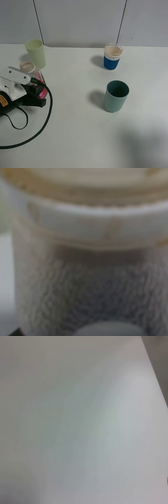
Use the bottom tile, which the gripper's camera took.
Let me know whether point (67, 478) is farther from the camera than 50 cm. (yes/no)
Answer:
No.
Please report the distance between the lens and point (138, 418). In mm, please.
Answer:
~430 mm.
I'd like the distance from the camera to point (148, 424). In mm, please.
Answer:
~425 mm.
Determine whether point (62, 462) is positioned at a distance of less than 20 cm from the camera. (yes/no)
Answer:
No.
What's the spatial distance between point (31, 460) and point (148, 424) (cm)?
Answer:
~23.8 cm.
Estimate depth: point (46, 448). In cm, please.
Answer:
~34.4 cm.
